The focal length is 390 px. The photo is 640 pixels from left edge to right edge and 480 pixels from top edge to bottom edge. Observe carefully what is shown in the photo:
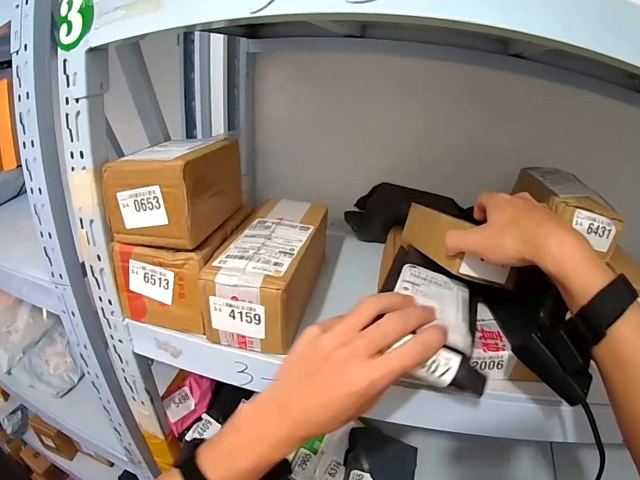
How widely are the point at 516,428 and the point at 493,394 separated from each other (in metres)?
0.048

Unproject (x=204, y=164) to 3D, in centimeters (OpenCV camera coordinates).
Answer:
(-11.5, -7.7, 36.9)

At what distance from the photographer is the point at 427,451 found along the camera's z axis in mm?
630

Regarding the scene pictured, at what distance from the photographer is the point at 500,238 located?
0.278 metres

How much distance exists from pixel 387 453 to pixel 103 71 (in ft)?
2.273

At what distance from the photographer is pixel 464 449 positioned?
628 millimetres

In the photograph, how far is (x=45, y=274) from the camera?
0.440 metres

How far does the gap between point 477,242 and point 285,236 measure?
0.708 feet

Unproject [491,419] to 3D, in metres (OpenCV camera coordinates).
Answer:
(0.167, 0.172, 0.318)

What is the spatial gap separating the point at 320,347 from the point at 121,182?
0.841ft

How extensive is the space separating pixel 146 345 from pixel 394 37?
0.596 m

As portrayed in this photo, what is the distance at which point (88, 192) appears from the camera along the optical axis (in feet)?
1.167

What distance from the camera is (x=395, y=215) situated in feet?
1.947

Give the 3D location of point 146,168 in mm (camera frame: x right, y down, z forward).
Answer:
(-165, -70, 338)

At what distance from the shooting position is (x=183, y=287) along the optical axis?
382mm

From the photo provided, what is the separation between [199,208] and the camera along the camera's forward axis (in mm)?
370

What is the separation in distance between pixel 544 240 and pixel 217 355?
0.334m

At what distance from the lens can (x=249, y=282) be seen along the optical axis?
34.8 cm
